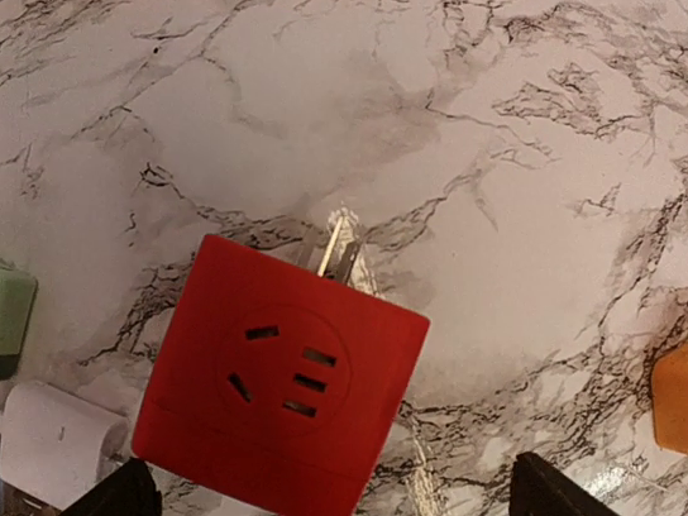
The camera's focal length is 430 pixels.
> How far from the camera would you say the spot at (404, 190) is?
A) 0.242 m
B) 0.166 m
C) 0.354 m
B
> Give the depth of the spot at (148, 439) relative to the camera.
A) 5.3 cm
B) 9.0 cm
B
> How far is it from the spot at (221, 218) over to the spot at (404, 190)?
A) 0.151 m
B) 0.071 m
B
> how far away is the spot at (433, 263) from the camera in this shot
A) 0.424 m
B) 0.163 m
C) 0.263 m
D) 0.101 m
B
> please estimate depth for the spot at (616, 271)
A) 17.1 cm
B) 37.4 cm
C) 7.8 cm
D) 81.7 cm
A
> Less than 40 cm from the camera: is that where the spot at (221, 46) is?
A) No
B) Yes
B
